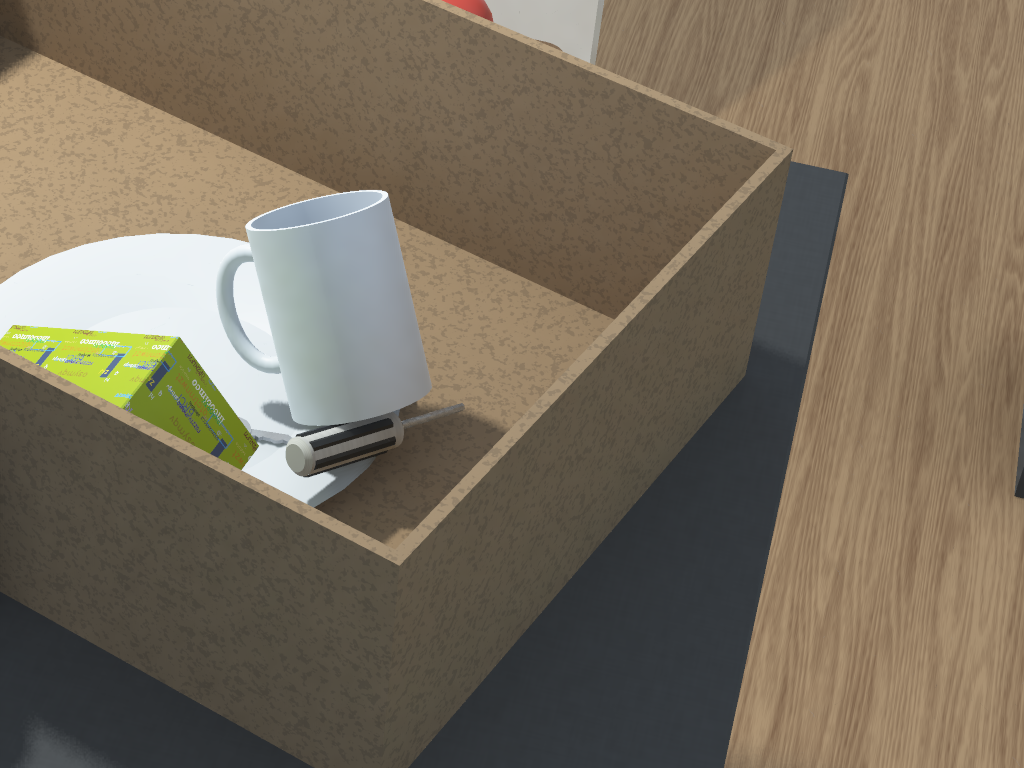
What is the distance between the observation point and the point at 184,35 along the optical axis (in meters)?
1.557

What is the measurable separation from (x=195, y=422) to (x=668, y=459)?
1.024 feet

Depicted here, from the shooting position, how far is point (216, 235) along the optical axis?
4.971 ft

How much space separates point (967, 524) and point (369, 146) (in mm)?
1363

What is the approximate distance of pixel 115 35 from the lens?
159.1 centimetres

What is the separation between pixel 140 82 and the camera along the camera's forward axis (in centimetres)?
160.4

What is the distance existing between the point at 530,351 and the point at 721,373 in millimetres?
120

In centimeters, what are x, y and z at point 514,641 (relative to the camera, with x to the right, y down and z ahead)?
(0.1, 13.7, 128.6)

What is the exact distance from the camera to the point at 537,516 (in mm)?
1231

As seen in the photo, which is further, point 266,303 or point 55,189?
point 55,189

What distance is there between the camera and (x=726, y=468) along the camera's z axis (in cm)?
140.5

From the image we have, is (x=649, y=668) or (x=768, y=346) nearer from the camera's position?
(x=649, y=668)

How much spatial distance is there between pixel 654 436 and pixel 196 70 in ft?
1.393

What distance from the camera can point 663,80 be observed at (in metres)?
3.302

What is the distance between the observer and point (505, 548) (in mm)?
1208

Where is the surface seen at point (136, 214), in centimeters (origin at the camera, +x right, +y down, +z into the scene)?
(-23.6, -10.6, 152.3)

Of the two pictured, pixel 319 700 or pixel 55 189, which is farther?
pixel 55 189
